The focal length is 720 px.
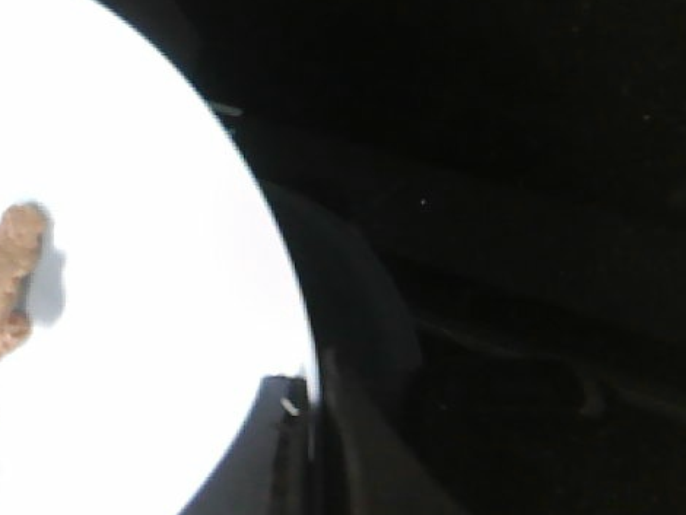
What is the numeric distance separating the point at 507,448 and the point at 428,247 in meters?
0.049

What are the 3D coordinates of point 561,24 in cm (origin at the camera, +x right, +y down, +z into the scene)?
(5.3, -5.7, 17.9)

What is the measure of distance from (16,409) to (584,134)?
14.5cm

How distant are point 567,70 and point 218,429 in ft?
0.383

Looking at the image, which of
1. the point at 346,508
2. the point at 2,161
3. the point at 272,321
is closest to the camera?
the point at 346,508

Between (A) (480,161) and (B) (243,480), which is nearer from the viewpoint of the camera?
(B) (243,480)

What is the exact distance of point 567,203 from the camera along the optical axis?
17.0 centimetres

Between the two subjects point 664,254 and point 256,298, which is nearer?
point 256,298

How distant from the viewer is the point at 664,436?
0.157m

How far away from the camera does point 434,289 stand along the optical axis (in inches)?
6.83

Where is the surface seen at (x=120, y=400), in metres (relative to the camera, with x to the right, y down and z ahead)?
(-0.047, 0.030, 0.152)

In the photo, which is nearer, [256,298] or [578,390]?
[256,298]

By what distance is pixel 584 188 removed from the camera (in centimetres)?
17.0

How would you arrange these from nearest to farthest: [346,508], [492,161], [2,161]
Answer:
[346,508] → [2,161] → [492,161]

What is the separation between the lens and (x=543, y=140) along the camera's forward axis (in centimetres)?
17.4

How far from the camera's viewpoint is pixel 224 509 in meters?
0.076

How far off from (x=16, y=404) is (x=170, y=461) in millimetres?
42

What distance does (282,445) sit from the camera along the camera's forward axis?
9.0cm

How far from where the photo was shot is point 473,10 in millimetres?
184

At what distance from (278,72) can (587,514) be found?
0.130 meters

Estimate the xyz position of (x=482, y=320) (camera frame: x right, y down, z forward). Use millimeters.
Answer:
(32, 14, 170)

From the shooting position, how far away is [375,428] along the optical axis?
0.094m

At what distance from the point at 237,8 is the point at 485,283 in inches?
4.10
